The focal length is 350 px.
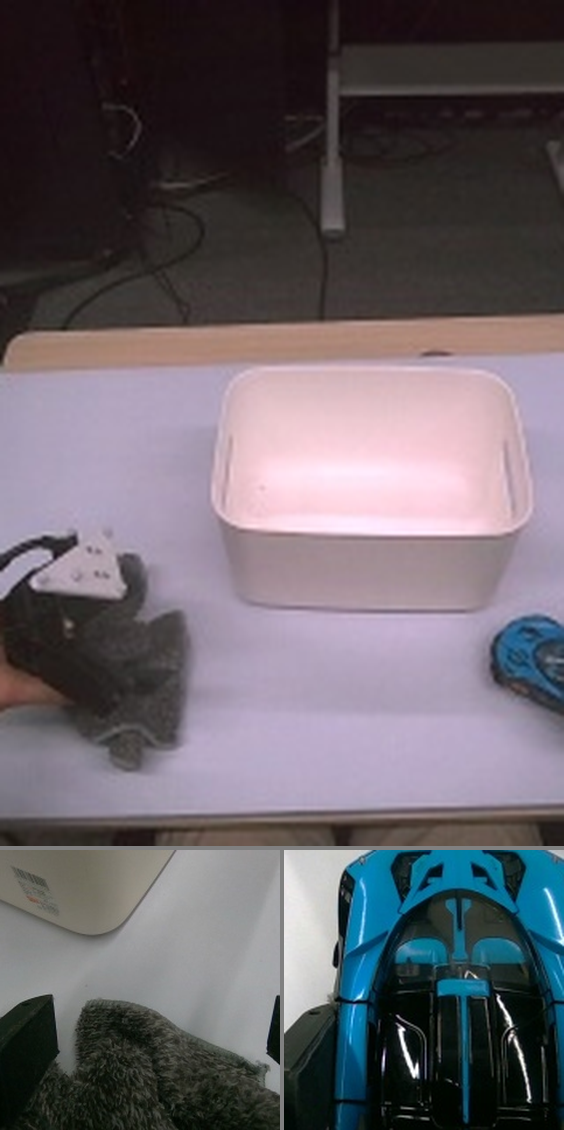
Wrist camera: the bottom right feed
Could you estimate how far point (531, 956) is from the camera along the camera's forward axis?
0.09m

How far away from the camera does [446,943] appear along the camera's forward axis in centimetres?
8.8

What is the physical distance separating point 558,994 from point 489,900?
0.03 metres

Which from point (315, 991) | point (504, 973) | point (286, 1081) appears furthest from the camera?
point (315, 991)

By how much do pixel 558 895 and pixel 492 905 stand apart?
0.02 m

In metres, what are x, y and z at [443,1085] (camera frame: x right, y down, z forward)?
(0.004, 0.022, 0.079)

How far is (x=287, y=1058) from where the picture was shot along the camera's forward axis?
2.65 inches

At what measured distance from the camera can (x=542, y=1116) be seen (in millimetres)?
79

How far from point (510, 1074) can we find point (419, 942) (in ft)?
0.13

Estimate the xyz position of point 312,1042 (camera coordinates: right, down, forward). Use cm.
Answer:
(-2.4, 1.1, 7.4)

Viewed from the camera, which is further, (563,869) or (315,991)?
(315,991)

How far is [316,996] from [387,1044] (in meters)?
0.06

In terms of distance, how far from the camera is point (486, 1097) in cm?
7.8

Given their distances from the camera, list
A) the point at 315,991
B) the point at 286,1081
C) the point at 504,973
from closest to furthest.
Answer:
the point at 286,1081 < the point at 504,973 < the point at 315,991

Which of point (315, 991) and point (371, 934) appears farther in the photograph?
point (315, 991)

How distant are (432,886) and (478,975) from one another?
1.04 inches

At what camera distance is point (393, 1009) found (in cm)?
8.6

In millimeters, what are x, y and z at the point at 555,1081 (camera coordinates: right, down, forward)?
(31, 21, 80)

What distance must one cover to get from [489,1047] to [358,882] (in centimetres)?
5.4

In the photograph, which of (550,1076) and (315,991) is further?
(315,991)

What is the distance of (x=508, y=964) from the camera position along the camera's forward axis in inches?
3.42

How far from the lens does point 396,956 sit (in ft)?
0.29

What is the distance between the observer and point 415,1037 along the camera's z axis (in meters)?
0.08
